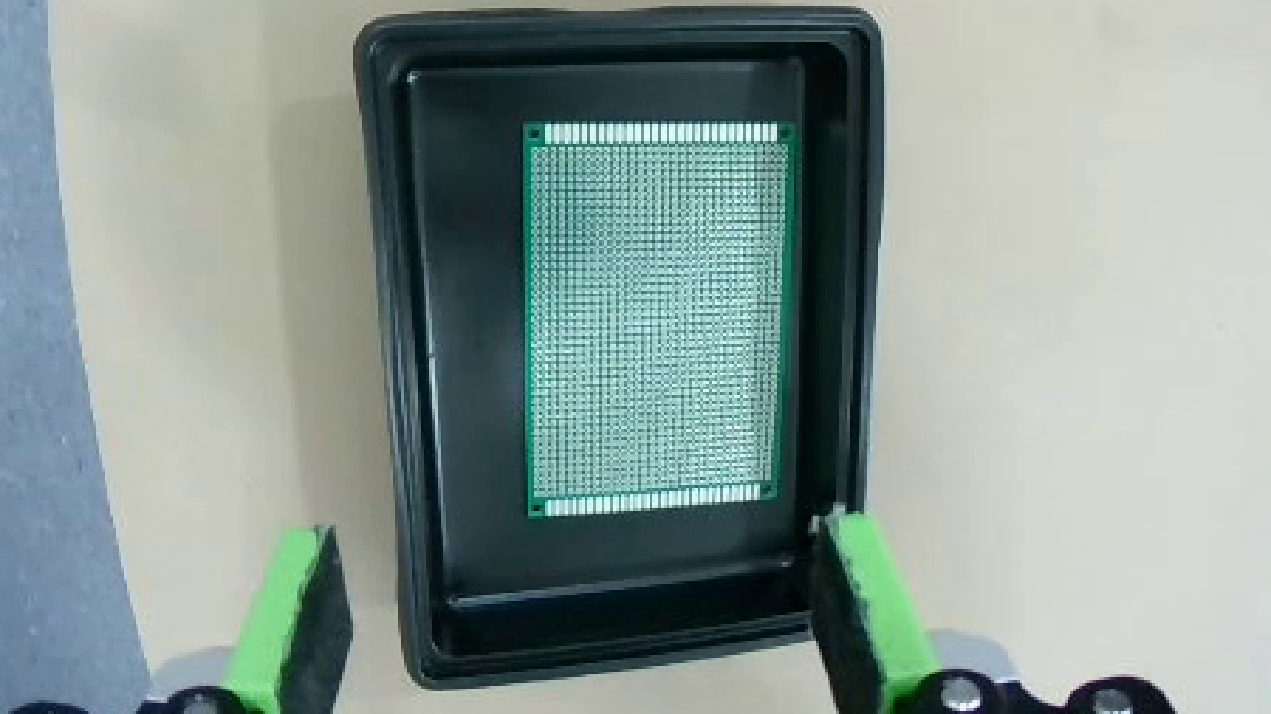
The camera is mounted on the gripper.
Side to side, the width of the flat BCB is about 3.1 in.
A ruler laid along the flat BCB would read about 4.7 in.
